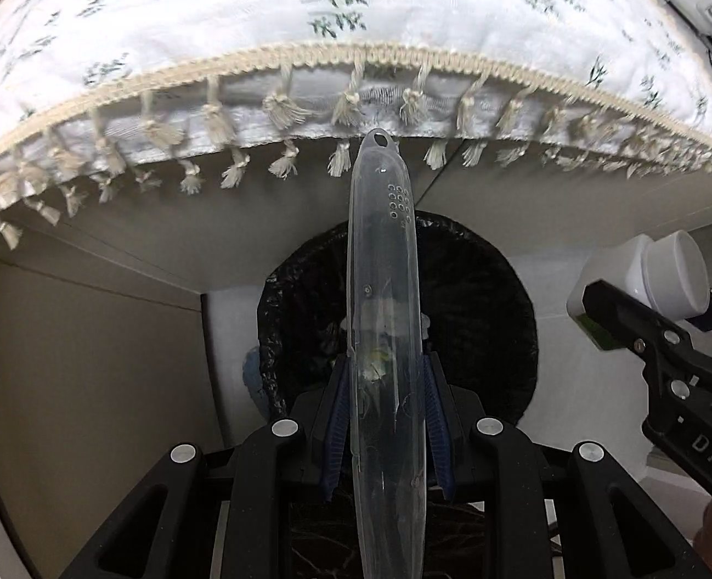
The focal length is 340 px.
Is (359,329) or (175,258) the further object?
(175,258)

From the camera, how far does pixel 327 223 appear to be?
404mm

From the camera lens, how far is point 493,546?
0.149 feet

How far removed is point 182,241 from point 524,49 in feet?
1.347

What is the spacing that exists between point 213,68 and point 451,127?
0.129m

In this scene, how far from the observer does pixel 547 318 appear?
40.40 inches

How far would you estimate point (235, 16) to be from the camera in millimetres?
99

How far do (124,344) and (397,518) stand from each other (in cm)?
48.7

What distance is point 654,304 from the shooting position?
0.094m

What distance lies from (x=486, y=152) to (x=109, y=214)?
339mm

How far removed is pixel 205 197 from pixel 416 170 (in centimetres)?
19.7

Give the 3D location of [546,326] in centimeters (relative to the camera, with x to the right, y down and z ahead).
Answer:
(64.8, 13.1, 102.4)

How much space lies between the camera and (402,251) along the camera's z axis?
11.7 cm

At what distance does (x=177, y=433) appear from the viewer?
1.791 feet

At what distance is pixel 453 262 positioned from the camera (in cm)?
37.8

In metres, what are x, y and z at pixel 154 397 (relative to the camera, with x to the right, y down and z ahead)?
(-0.352, 0.184, 0.489)

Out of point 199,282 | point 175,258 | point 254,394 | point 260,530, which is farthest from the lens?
point 254,394

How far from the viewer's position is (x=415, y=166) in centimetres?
28.9

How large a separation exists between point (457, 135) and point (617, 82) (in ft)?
0.370

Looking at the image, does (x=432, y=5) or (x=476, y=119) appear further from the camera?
(x=476, y=119)

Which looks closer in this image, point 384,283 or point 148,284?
point 384,283

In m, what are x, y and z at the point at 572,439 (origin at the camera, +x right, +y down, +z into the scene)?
(0.792, 0.568, 0.975)

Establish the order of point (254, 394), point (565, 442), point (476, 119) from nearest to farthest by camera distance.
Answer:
1. point (476, 119)
2. point (254, 394)
3. point (565, 442)
